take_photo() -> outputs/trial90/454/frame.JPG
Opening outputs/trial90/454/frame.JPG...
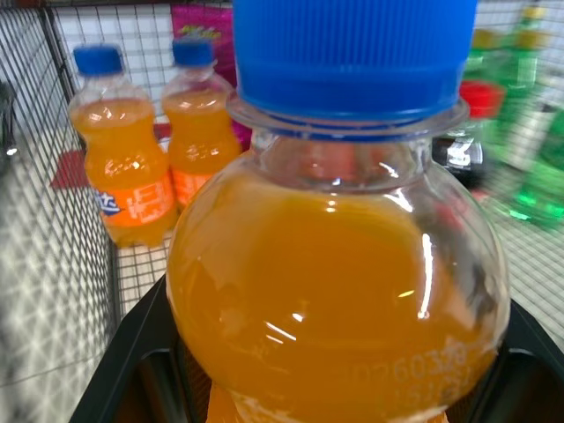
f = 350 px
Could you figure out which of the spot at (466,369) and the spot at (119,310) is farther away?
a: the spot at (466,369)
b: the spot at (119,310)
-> b
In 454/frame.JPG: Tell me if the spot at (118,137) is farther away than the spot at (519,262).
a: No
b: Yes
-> a
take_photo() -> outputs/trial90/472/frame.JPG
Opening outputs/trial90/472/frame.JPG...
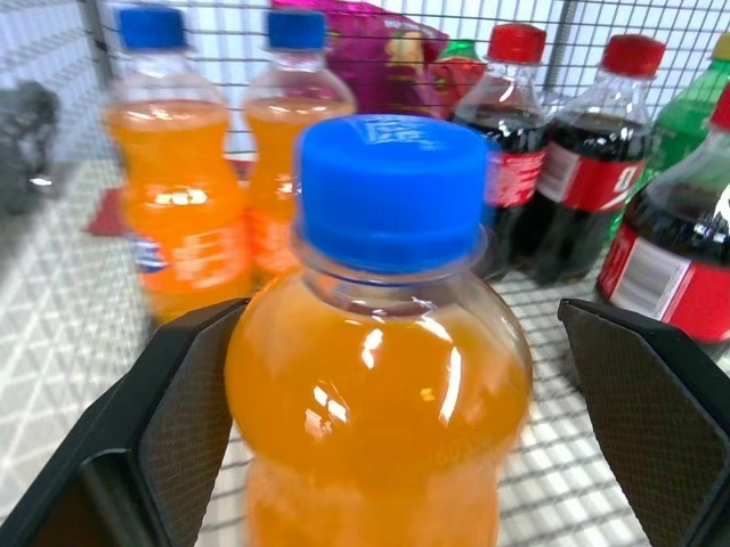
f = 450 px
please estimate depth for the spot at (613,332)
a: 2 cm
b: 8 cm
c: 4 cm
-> b
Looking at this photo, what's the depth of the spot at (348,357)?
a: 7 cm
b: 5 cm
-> a
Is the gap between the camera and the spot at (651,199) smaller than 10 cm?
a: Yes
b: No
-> b
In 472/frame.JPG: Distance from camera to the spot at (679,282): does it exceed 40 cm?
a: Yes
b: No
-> b
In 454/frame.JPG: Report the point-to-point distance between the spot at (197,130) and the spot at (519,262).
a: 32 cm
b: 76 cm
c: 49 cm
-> a
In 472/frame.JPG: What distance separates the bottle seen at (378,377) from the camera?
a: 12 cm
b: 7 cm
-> b
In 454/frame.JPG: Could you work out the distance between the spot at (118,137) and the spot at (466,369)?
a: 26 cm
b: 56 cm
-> a
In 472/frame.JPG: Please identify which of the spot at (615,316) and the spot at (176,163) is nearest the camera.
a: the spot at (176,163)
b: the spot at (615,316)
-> b
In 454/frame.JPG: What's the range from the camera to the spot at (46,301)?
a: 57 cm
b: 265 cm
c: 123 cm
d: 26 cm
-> d
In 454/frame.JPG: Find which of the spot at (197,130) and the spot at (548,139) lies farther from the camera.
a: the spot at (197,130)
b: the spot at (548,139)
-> b
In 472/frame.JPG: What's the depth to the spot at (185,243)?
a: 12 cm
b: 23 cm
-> b
